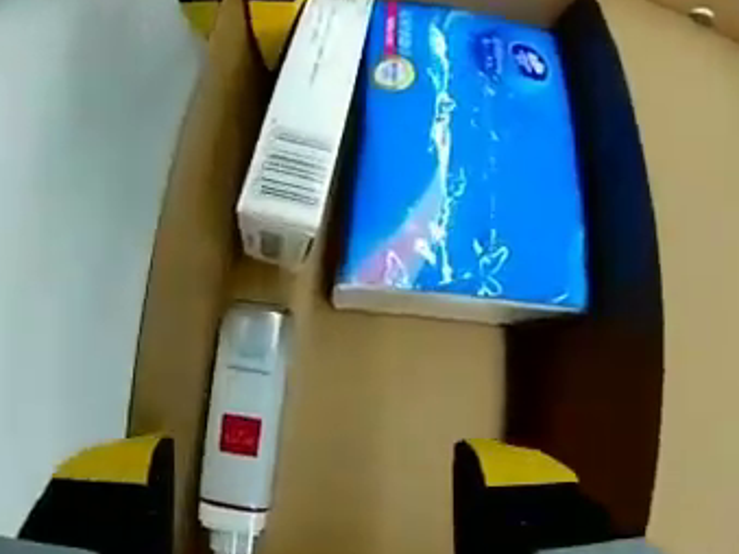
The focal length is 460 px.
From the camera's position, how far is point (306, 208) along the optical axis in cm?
14.9

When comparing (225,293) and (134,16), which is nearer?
(225,293)

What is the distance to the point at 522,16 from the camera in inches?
7.26

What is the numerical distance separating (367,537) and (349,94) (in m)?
0.189

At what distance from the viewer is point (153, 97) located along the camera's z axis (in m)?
0.224

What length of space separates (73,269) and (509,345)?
0.220 metres

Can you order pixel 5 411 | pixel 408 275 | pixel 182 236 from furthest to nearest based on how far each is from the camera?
pixel 5 411, pixel 408 275, pixel 182 236

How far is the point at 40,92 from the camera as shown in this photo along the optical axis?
8.55 inches

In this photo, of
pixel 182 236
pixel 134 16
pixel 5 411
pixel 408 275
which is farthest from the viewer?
pixel 134 16

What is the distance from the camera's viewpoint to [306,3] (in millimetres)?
169

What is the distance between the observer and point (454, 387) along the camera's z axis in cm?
20.7

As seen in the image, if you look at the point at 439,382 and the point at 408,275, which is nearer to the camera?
the point at 408,275

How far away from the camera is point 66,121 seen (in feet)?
0.706

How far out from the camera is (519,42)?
0.185 metres

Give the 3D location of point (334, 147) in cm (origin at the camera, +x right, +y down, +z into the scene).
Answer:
(-1.2, -4.5, 15.6)

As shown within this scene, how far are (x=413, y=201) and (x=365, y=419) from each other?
0.326 ft

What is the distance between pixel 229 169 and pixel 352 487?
0.147 metres

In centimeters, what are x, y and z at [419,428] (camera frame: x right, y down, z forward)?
(2.4, 6.9, 20.1)

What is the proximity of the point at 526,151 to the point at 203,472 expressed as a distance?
0.177 meters

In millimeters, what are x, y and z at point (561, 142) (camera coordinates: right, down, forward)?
(83, -54, 176)

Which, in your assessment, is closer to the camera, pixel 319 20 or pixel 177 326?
pixel 177 326

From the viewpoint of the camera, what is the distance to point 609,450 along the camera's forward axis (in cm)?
14.4

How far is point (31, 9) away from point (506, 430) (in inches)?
16.49
